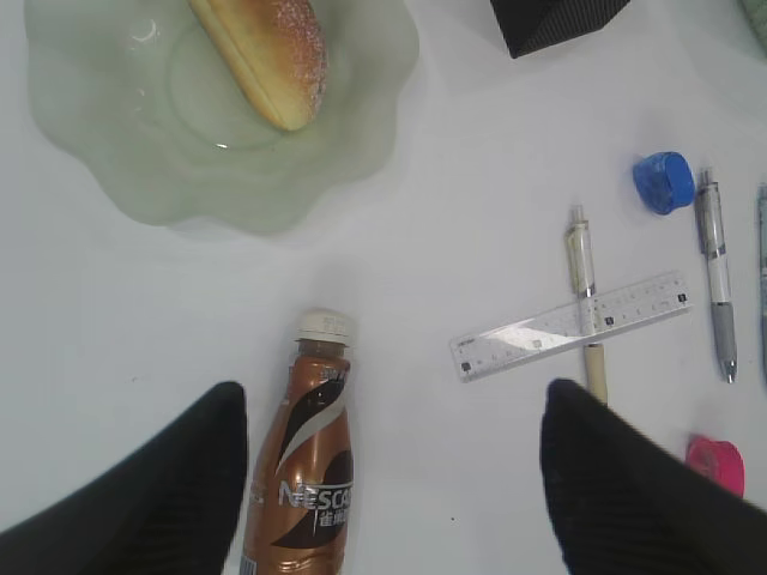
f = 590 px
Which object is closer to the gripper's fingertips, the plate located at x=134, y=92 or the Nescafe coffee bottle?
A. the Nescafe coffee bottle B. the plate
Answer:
A
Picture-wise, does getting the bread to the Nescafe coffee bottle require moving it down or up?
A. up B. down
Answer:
B
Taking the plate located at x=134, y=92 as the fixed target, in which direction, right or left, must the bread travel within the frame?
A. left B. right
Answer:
A
